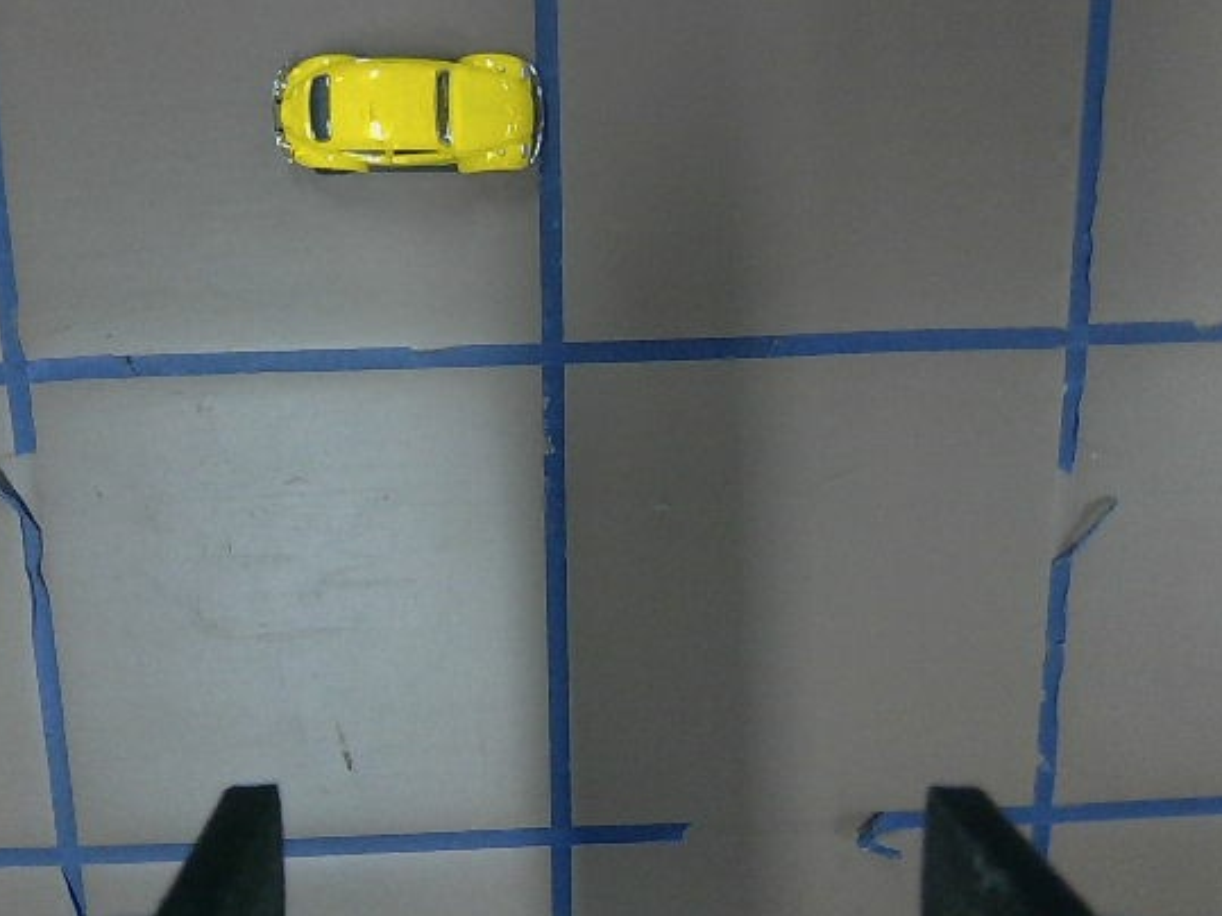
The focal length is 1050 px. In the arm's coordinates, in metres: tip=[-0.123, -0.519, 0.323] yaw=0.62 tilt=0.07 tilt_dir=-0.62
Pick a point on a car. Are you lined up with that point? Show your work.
Car: pixel (354, 114)
Going straight down, the gripper lands at: (524, 437)
Offset right in the image ≈ -0.071 m
Offset up in the image ≈ 0.142 m
Image right, in the arm's axes = (cos(yaw), sin(yaw)) = (cos(0.62), sin(0.62)) = (0.814, 0.581)
Image up, in the arm's axes = (-sin(yaw), cos(yaw)) = (-0.581, 0.814)
Move = offset right · image right + offset up · image up = -0.071 · (0.814, 0.581) + 0.142 · (-0.581, 0.814) = (-0.140, 0.074) m
Goal = tip + move = (-0.123, -0.519) + (-0.140, 0.074) = (-0.263, -0.445) m
Length of the move = √((-0.140)² + 0.074²) = 0.158 m
Lined up (within 0.02 m)? 0.158 ≥ 0.02, so no
